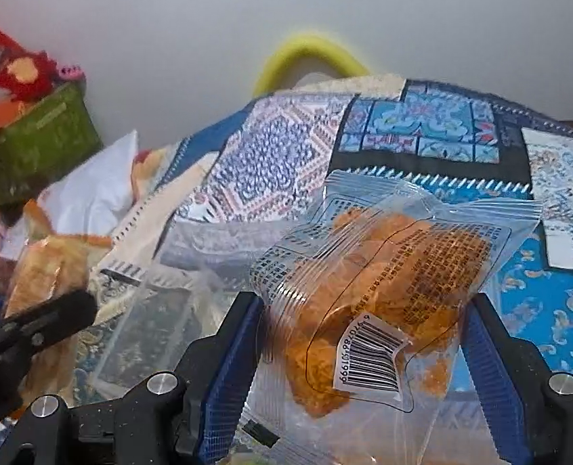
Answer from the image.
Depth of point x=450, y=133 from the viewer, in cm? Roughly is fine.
~46 centimetres
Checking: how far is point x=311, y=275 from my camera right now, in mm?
~123 millimetres
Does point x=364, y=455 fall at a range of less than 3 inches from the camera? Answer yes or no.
No
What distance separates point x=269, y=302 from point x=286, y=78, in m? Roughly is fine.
~1.31 metres
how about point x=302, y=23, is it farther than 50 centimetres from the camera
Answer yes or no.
Yes
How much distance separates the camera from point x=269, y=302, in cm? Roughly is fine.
~12 centimetres
